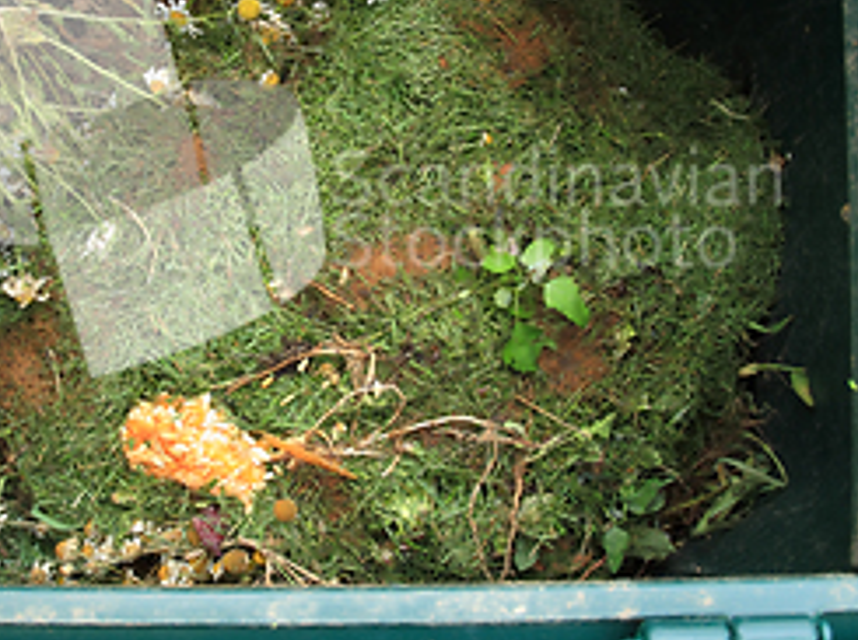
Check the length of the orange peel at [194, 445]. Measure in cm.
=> Around 9.3 centimeters, longest side.
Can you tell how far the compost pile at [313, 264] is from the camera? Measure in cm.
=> It's 89.8 centimeters away.
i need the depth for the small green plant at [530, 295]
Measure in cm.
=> The camera is 88.0 centimeters from the small green plant at [530, 295].
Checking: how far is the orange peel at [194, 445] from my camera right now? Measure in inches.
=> I'd estimate 32.6 inches.
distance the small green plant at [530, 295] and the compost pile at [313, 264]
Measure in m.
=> Around 0.144 meters, point to point.
